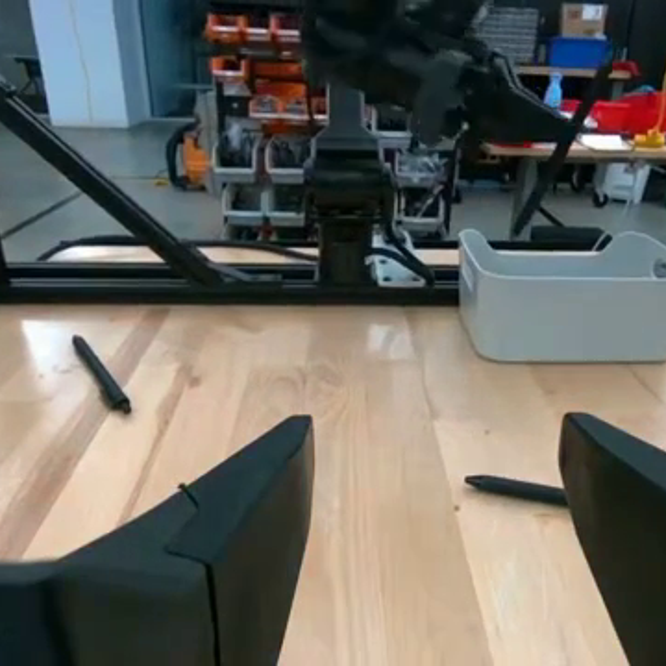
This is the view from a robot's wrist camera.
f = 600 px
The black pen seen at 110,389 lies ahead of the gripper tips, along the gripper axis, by 30.8 centimeters.
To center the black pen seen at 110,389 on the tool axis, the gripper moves 21.3 centimeters to the left and 13.9 centimeters down.
